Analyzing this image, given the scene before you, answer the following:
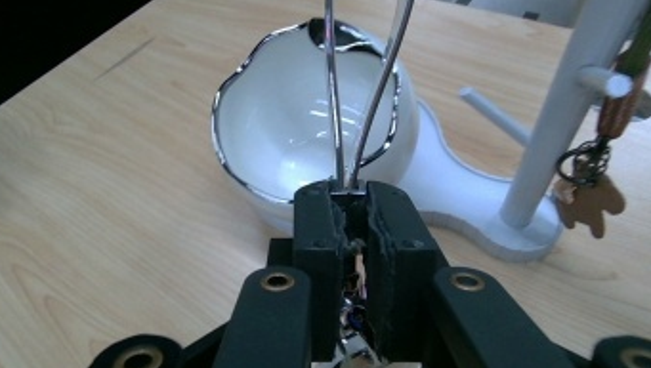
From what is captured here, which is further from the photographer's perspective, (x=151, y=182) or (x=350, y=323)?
(x=151, y=182)

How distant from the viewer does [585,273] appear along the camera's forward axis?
0.27 meters

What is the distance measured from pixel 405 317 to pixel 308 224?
1.04 inches

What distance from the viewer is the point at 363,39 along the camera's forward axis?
0.24m

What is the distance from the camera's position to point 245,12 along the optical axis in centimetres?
50.8

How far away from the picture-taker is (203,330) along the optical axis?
271 millimetres

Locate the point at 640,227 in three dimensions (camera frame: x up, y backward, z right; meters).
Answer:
(-0.029, -0.280, 0.210)

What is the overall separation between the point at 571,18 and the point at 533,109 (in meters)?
1.43

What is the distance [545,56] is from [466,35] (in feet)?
0.25

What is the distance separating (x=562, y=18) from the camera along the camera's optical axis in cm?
152.2

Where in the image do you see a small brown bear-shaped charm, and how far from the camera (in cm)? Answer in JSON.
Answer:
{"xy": [590, 203], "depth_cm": 23.5}

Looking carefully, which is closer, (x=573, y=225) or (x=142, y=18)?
(x=573, y=225)

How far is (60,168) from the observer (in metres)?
0.38

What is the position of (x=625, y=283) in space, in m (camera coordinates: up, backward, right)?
(-0.062, -0.259, 0.185)

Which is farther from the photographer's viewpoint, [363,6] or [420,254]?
[363,6]

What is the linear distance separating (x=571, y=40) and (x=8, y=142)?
49.1cm

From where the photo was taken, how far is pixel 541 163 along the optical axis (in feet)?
0.75

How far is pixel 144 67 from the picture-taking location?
464 millimetres
